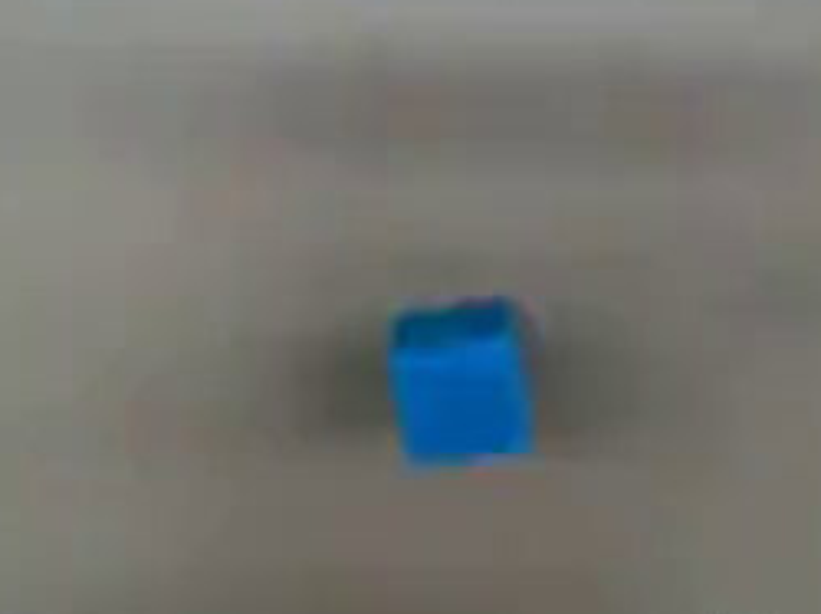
Prompt: Is the breadth of the blue magnetic block smaller than 0.9 inches? Answer yes or no.
Response: No

